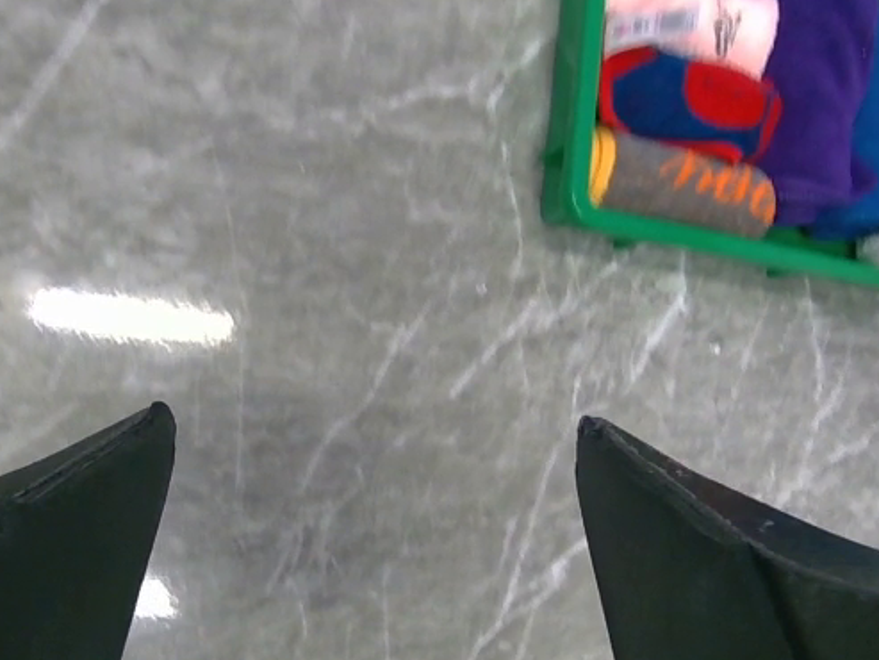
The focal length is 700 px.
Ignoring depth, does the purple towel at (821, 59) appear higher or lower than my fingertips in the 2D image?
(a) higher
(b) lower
a
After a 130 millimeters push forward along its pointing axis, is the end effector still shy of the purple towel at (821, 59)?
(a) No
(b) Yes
b
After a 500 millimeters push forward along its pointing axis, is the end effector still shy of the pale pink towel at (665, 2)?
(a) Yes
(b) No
b
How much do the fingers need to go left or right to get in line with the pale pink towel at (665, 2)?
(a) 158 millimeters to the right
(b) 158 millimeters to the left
a
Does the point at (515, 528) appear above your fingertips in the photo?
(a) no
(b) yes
a
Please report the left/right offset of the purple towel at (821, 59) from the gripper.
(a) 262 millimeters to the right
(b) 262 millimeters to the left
a
